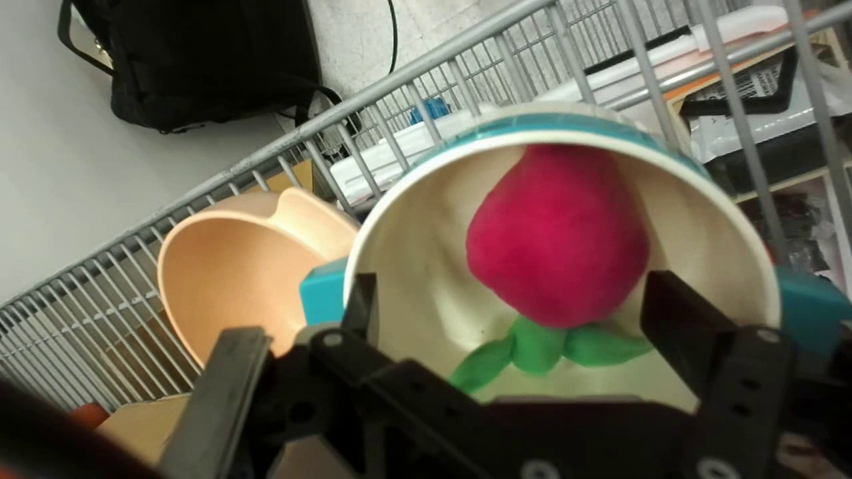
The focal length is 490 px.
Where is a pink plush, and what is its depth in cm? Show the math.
Location: (557, 238)
Endpoints: (508, 304), (618, 172)
Apparent span = √((618 - 508)² + (304 - 172)²) = 172 px
Physical span ≈ 5.8 cm
Distance from the camera = focal length · physical span / apparent span = 490 · 5.8 / 172 = 16.5 cm
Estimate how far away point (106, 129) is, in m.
0.768
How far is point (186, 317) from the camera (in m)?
0.246
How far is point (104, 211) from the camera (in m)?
0.731
